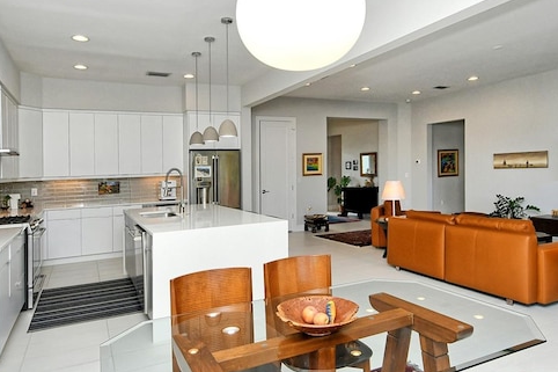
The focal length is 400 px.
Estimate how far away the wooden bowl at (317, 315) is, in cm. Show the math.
Edges: (276, 312), (358, 312)
Actual size ≈ 36.4 cm
Apparent size = 358 - 276 = 82 px
Depth = focal length × actual size / apparent size = 400 × 36.4 / 82 = 177.6 cm
